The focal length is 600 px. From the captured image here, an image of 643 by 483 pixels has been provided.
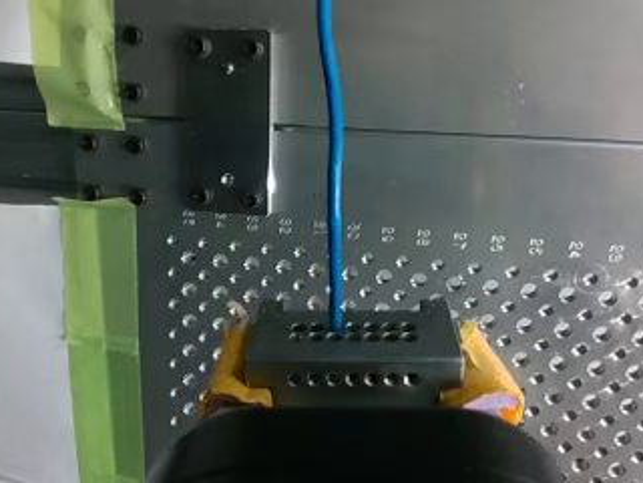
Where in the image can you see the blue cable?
(336, 151)

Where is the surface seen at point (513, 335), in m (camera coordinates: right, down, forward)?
(0.107, 0.052, 0.334)

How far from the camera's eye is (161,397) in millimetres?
396

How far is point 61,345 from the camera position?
405mm

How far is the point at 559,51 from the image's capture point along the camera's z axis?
0.979 feet

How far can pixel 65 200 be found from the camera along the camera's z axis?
0.38 meters

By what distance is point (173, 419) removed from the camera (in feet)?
1.31

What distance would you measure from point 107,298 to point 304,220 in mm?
141

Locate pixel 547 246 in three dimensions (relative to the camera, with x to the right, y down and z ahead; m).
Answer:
(0.121, 0.003, 0.320)

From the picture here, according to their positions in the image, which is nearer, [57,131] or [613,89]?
[613,89]

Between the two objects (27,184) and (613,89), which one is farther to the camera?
(27,184)

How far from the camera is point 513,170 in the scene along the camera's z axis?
31.5cm

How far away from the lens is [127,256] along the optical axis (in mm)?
378

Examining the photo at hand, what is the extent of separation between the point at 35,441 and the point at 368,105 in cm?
32.6

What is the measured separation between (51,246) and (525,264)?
28.9 centimetres

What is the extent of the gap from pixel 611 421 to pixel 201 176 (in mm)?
271

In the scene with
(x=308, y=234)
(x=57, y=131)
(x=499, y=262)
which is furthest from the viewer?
(x=57, y=131)

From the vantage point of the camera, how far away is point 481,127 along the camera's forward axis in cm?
31.5
